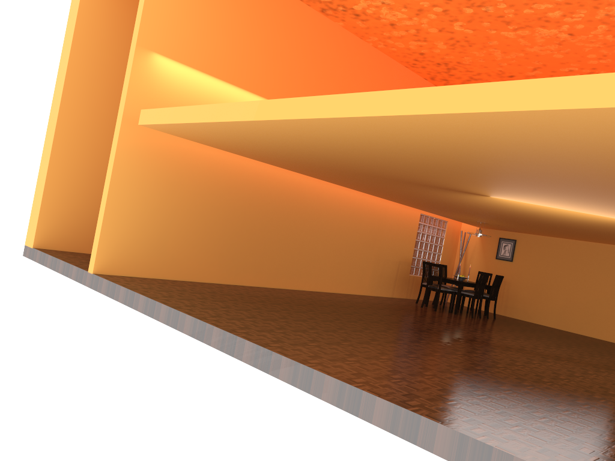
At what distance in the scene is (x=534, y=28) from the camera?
722 centimetres

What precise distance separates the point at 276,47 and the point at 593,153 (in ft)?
16.8

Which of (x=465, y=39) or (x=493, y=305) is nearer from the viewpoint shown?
(x=465, y=39)

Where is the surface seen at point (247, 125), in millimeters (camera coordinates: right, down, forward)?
(-523, -913, 4616)

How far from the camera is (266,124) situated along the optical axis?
4431mm

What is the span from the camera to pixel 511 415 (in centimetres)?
330

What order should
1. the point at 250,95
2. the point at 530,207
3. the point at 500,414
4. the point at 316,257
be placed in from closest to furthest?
the point at 500,414, the point at 530,207, the point at 250,95, the point at 316,257

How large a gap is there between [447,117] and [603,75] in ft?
2.88

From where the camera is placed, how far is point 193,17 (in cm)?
653

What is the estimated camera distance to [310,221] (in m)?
8.40

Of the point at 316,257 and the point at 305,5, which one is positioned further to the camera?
the point at 316,257

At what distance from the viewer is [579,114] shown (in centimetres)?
267

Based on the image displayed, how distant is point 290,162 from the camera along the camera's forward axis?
6.57 m

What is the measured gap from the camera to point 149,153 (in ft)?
20.8

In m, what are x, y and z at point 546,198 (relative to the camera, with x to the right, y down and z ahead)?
(2.52, -0.34, 5.61)

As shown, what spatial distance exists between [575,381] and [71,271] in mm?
5608

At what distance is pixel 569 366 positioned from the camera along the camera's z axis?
571 centimetres

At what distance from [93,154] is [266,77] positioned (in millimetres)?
2827

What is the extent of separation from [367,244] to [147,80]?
190 inches

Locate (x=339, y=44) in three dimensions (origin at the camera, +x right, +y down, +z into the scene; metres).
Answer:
(0.49, -2.92, 8.36)

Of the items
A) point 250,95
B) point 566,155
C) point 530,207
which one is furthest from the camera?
point 250,95

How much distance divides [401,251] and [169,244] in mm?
5019

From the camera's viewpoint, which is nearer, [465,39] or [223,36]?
[223,36]
